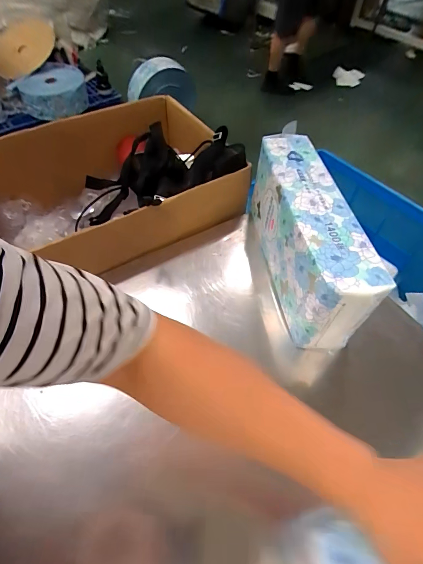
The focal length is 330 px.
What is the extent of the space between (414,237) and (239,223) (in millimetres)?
1070

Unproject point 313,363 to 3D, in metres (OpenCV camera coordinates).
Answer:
(0.173, 0.138, 0.562)

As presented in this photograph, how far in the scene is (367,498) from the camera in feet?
0.78

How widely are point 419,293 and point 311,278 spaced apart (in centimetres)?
123.5

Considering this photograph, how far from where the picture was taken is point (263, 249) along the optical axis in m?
0.66

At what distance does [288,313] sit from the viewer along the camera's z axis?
0.55 m

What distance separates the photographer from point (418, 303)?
1.44m

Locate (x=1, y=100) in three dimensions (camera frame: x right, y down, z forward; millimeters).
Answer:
(-1223, -1059, 1935)

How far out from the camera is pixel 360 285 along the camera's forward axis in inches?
16.39

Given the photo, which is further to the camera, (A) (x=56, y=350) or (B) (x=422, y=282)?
(B) (x=422, y=282)

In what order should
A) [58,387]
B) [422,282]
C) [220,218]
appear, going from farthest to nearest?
[422,282], [220,218], [58,387]

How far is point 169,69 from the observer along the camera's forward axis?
1.93m

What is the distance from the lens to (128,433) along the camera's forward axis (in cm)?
45.7

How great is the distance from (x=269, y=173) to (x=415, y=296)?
3.859 ft

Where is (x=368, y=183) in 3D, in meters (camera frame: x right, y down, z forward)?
(0.636, -0.400, 1.362)

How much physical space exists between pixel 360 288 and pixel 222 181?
345 millimetres

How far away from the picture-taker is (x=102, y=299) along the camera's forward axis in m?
0.25

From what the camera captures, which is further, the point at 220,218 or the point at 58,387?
the point at 220,218

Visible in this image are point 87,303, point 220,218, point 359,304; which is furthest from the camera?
point 220,218

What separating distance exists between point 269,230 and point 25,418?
49.0 cm

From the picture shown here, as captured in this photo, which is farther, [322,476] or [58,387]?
[58,387]

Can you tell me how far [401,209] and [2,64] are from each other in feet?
8.52

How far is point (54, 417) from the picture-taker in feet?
1.56
